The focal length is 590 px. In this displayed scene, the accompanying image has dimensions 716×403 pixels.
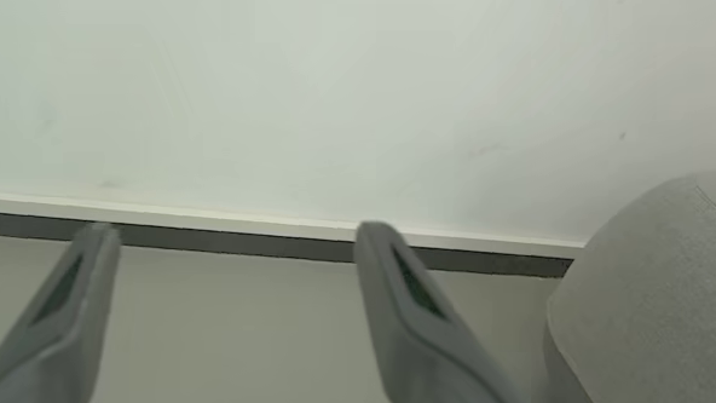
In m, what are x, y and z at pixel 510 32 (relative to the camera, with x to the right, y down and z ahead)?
(0.178, -0.203, 0.761)

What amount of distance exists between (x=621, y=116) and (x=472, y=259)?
28.2 centimetres

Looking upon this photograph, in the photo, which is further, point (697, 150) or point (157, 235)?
point (697, 150)

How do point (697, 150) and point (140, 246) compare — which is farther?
point (697, 150)

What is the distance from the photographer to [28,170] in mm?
687

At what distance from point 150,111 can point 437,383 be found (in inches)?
26.71

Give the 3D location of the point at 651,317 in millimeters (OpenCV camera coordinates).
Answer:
(266, 108, 618)

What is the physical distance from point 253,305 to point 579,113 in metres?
0.502

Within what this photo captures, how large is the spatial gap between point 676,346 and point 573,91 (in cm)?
36.7

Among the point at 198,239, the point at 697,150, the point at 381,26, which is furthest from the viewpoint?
the point at 697,150

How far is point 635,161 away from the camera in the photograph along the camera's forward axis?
0.938 m

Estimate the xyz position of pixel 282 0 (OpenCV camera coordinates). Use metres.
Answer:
(-0.084, -0.226, 0.659)

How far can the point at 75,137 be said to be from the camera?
2.234ft

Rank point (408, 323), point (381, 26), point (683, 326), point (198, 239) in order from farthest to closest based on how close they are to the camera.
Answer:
1. point (198, 239)
2. point (381, 26)
3. point (683, 326)
4. point (408, 323)

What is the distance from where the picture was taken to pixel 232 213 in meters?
0.809

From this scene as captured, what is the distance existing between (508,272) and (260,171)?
0.448m

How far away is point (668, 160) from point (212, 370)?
71.0 centimetres

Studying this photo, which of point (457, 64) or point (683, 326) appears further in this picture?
point (457, 64)

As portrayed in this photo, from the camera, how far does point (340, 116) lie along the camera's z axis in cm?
76.7

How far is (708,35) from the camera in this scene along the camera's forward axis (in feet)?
2.749

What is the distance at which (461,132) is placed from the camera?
83.0 centimetres

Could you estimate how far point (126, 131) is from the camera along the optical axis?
27.35 inches

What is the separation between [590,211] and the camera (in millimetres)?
977
